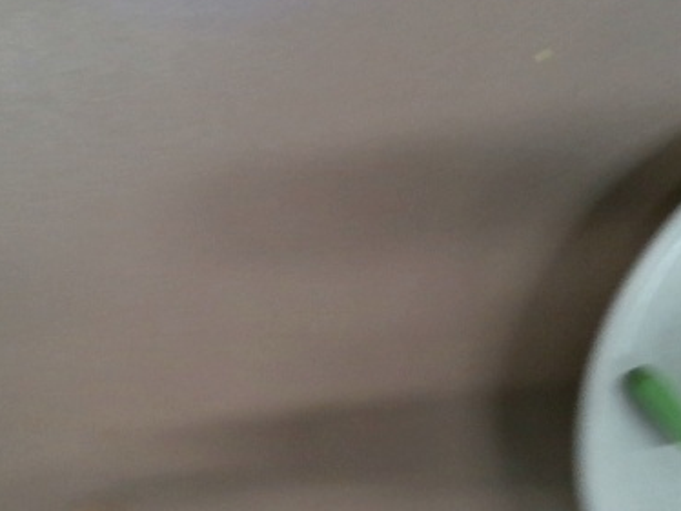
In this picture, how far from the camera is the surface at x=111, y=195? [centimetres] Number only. 20.8
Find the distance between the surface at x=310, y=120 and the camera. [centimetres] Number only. 20.7
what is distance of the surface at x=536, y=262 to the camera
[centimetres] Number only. 21.9
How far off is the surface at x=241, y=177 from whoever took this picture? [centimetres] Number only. 21.0
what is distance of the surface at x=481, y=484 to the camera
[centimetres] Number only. 23.5
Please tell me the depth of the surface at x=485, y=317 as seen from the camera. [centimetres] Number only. 22.2
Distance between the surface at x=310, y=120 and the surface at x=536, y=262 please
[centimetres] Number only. 8.0
